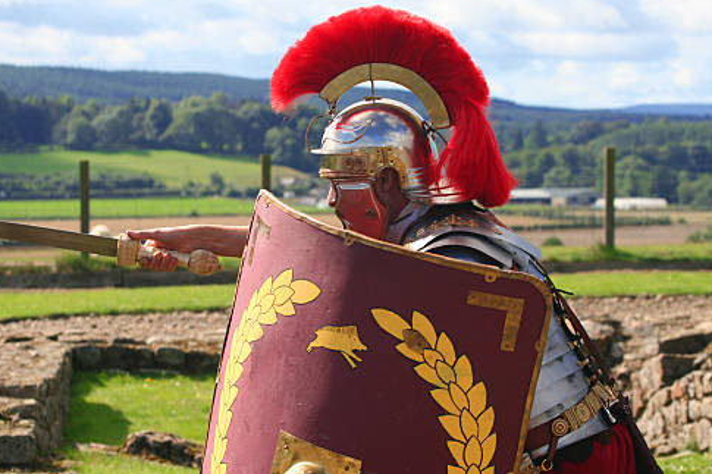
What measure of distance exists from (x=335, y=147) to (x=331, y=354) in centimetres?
89

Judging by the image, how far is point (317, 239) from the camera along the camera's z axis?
325cm

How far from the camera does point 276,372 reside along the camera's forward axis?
10.7ft

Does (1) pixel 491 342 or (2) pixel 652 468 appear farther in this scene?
(2) pixel 652 468

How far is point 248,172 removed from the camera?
149 ft

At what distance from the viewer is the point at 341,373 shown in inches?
124

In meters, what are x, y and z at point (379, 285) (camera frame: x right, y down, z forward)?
(0.06, 0.13, 3.14)

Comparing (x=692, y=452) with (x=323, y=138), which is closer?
(x=323, y=138)

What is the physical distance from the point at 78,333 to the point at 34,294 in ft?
11.6

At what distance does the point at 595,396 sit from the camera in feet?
11.7

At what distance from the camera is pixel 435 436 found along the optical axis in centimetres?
313

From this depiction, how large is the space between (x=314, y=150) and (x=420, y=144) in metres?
0.37

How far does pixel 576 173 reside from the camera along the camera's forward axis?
27.2 m

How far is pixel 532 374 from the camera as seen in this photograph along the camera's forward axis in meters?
3.16

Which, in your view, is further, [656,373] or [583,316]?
[583,316]

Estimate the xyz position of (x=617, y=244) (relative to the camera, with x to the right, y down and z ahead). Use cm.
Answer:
(454, 13, 2086)

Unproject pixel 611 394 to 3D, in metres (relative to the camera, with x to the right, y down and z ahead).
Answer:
(0.78, 0.48, 3.64)

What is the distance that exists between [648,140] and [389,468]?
37.6 m

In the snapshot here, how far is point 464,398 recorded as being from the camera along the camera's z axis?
10.3ft

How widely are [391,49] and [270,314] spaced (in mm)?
1100

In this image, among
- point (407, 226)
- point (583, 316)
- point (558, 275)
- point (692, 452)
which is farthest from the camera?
point (558, 275)

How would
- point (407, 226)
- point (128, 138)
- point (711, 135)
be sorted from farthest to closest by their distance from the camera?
point (128, 138)
point (711, 135)
point (407, 226)

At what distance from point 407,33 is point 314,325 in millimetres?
1175
